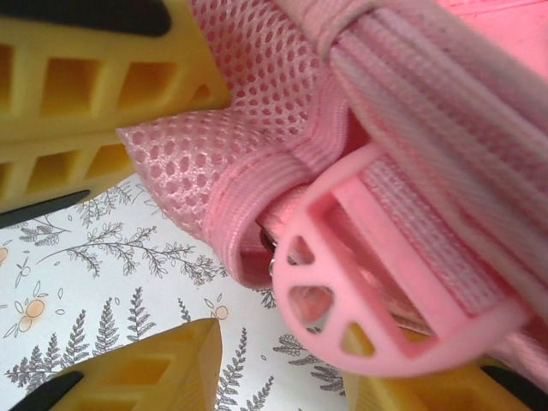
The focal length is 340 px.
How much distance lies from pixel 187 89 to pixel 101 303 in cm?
18.8

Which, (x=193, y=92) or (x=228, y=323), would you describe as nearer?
(x=193, y=92)

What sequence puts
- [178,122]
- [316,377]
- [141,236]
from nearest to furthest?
[178,122], [316,377], [141,236]

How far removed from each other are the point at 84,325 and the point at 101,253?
0.046 metres

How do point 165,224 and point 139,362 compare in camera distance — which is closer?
point 139,362

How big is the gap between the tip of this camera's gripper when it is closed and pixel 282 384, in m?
0.088

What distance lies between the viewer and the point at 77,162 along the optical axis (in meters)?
0.059

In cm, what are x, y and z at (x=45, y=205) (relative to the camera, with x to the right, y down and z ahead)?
(-4.5, 0.0, 6.4)

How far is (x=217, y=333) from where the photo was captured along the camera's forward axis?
89mm

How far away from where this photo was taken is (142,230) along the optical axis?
221mm

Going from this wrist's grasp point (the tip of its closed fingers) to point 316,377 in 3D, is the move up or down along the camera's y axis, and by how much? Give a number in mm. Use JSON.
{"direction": "down", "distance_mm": 48}

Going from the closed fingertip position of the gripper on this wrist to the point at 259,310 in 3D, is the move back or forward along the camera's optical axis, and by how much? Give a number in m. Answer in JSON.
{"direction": "forward", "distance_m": 0.089}

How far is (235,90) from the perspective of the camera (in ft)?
0.219

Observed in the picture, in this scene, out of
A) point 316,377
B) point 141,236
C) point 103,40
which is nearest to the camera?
point 103,40

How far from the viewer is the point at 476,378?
5.9 centimetres

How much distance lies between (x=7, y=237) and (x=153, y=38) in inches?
10.64

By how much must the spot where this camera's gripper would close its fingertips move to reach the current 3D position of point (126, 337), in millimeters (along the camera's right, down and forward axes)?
(-88, 41, 97)

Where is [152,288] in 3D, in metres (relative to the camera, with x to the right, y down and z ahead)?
(-0.075, 0.050, 0.201)

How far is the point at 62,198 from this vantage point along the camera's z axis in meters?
0.066

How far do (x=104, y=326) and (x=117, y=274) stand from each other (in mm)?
31

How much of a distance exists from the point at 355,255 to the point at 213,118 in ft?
0.118

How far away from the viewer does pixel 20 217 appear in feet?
0.205

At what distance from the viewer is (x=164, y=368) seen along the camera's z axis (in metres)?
0.071

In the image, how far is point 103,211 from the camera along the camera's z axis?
0.235m

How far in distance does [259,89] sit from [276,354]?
0.478 ft

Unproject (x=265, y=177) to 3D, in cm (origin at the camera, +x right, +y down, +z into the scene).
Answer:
(-0.2, -0.5, 5.5)

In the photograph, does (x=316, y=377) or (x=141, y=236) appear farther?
(x=141, y=236)
